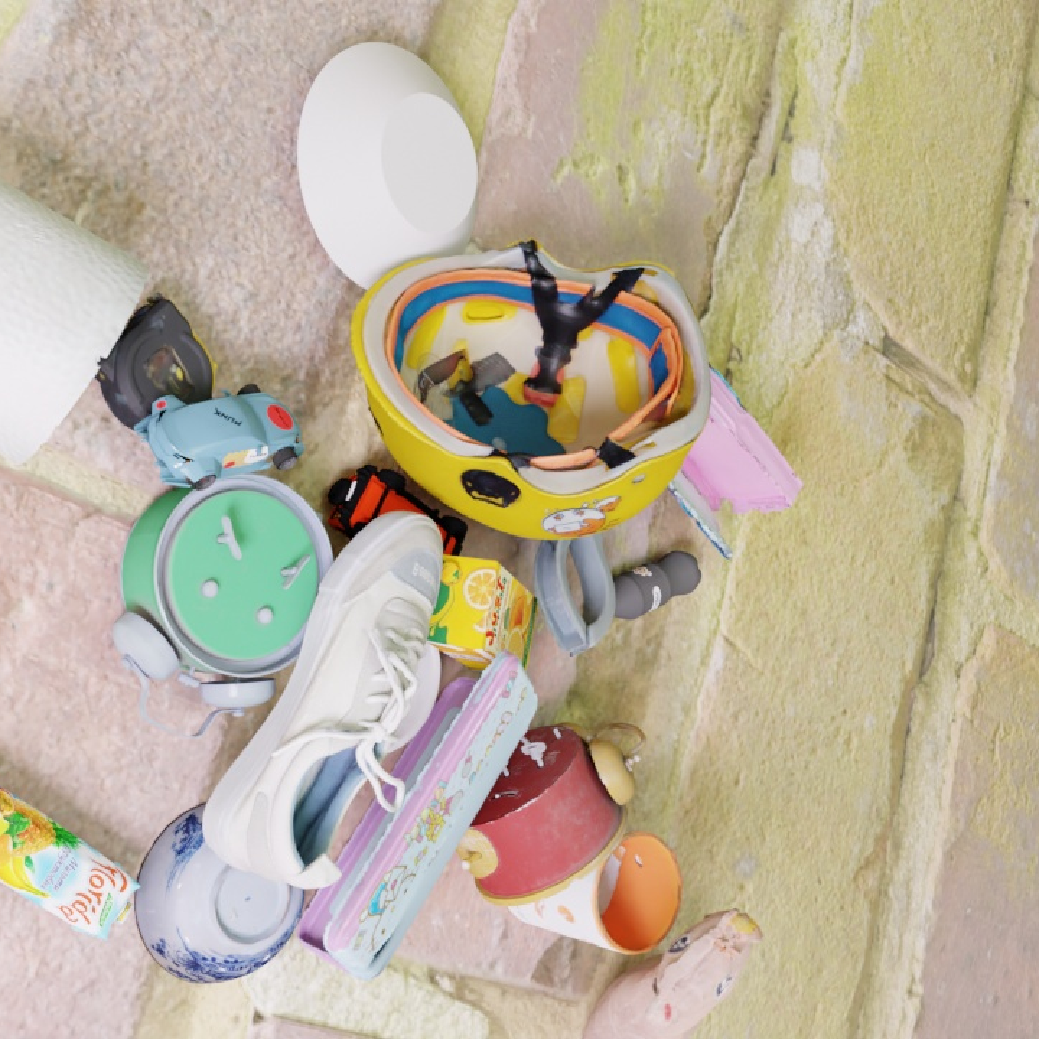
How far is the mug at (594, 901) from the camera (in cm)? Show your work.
Edges: (525, 922), (661, 839)
Physical size ≈ 11.3 cm
Size in the image = √((661 − 525)² + (922 − 839)²) = 159 px
Focal length ≈ 1320 px
Distance from the camera = focal length × physical size / size in the image = 1320 × 11.3 / 159 = 93.8 cm
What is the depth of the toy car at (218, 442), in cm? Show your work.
Edges: (149, 448), (295, 420)
Physical size ≈ 8.8 cm
Size in the image = √((295 − 149)² + (448 − 420)²) = 149 px
Distance from the camera = focal length × physical size / size in the image = 1320 × 8.8 / 149 = 78.0 cm
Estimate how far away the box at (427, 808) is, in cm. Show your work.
Edges: (517, 658), (331, 961)
Physical size ≈ 22.6 cm
Size in the image = √((517 − 331)² + (961 − 658)²) = 356 px
Distance from the camera = focal length × physical size / size in the image = 1320 × 22.6 / 356 = 83.8 cm
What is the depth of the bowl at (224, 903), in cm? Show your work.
Edges: (151, 845), (276, 955)
Physical size ≈ 10.2 cm
Size in the image = √((276 − 151)² + (955 − 845)²) = 167 px
Distance from the camera = focal length × physical size / size in the image = 1320 × 10.2 / 167 = 80.6 cm
